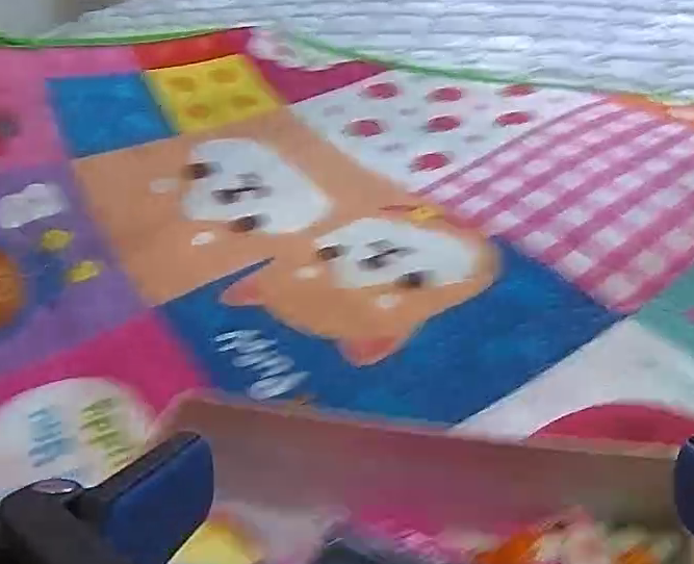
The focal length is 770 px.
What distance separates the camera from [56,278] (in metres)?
0.50

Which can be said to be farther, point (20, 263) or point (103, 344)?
point (20, 263)

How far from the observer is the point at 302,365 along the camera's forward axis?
0.41 m

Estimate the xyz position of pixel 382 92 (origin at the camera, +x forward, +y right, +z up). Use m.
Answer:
(0.695, 0.031, 0.173)

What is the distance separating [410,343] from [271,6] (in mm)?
804

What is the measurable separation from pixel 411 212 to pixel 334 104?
19.8 centimetres

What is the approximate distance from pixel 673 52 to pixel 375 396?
59.3 cm

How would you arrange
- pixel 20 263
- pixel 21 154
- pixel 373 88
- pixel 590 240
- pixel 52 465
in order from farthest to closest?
pixel 373 88, pixel 21 154, pixel 20 263, pixel 590 240, pixel 52 465

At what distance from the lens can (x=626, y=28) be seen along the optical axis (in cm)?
84.8

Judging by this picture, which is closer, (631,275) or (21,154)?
(631,275)

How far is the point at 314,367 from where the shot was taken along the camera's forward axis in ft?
1.34

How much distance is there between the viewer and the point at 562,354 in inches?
15.39

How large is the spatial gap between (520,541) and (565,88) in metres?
0.49

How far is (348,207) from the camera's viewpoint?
54.4 centimetres

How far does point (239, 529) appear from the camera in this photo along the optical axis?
0.923 ft

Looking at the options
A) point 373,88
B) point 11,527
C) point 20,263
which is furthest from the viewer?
point 373,88

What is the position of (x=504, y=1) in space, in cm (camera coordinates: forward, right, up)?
(99.4, 20.8, 38.2)

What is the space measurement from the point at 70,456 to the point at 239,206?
24.9 cm

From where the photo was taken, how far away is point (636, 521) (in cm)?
25.2

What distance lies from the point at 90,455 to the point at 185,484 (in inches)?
10.66

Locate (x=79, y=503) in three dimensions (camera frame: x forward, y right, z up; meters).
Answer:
(0.100, -0.037, -0.030)

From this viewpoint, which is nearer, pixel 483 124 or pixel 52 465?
pixel 52 465

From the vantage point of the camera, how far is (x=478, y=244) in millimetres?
477
